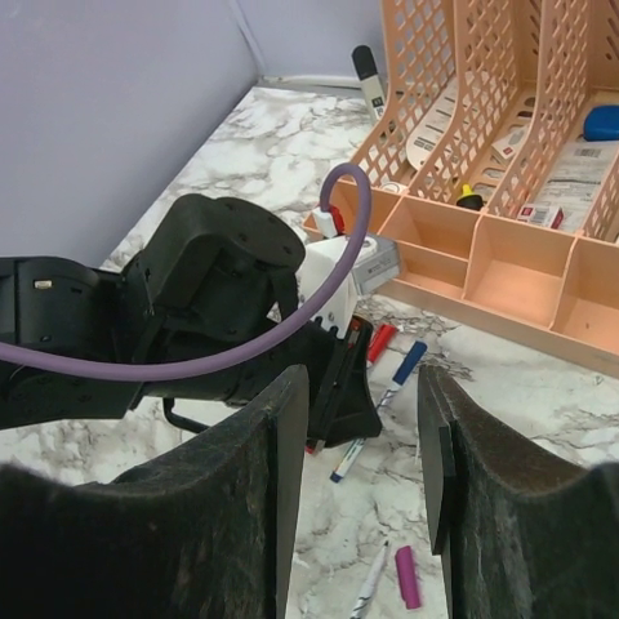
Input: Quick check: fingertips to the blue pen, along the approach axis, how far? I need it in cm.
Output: 19.2 cm
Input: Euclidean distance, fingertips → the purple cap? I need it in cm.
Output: 28.8 cm
